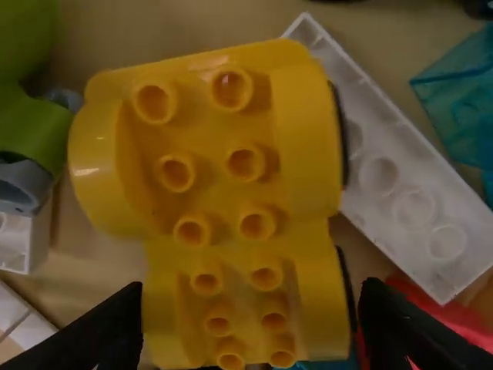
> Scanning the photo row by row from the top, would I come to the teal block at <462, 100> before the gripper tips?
Yep.
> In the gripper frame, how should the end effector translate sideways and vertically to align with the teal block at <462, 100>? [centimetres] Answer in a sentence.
The alignment correction needed for the teal block at <462, 100> in the end effector's frame is 6.1cm to the right and 5.7cm up.
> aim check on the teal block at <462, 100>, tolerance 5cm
Nope.
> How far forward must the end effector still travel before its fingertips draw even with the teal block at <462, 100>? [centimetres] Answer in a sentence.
The approach depth from the fingertips to the teal block at <462, 100> is about 1.9cm.
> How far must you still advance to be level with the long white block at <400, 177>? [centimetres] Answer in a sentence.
The forward distance from the fingertips along the gripper's pointing direction to the long white block at <400, 177> is 1.5cm.
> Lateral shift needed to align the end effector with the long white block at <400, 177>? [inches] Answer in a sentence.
Laterally, the long white block at <400, 177> lies away from the gripper tips by 1.8in to the right.
